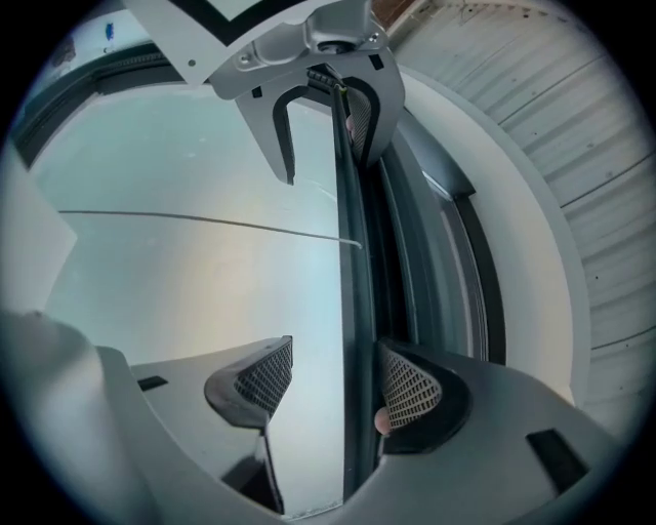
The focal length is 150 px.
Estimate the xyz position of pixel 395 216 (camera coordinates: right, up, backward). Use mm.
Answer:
(52, 38, -117)

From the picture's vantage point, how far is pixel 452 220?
1.983ft

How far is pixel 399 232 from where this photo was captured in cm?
11.4

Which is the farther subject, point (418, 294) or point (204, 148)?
point (204, 148)

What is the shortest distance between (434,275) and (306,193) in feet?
0.581

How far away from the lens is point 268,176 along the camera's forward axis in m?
0.178

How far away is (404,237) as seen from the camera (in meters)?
0.112

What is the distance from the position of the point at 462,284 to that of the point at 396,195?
2.156 ft

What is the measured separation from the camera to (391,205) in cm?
12.0

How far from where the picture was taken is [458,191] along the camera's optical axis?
1.908 ft

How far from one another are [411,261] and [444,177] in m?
0.697

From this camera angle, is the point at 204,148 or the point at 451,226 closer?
the point at 204,148

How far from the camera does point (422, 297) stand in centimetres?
9.9

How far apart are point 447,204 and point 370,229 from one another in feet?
2.593

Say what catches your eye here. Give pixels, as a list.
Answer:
- bar (356, 308)

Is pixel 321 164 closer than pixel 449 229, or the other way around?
pixel 321 164

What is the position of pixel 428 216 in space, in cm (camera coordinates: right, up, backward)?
(7.6, 3.6, -10.6)

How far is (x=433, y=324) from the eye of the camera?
0.091 meters
